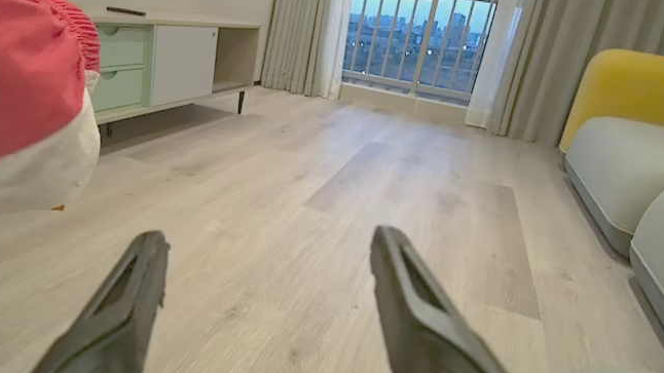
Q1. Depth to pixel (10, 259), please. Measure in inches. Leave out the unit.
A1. 42.0

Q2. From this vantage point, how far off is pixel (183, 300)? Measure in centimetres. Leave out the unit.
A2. 106.5

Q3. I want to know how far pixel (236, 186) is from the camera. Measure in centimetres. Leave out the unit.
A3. 174.6

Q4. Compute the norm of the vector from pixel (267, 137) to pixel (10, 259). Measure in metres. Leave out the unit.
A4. 1.493

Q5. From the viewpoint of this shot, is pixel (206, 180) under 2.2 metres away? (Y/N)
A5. Y

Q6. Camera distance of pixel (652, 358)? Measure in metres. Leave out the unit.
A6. 1.251

